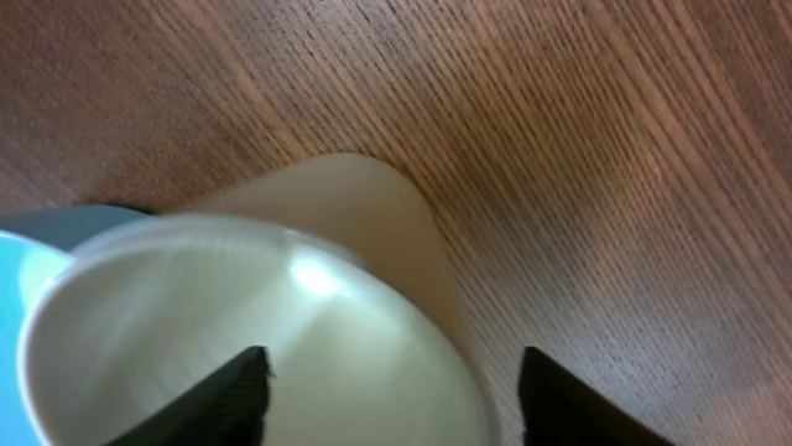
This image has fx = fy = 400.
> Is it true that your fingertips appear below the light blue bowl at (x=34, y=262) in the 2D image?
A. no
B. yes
B.
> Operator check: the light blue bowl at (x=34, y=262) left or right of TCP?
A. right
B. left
B.
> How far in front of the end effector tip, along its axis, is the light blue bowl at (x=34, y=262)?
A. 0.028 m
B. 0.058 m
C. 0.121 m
B.
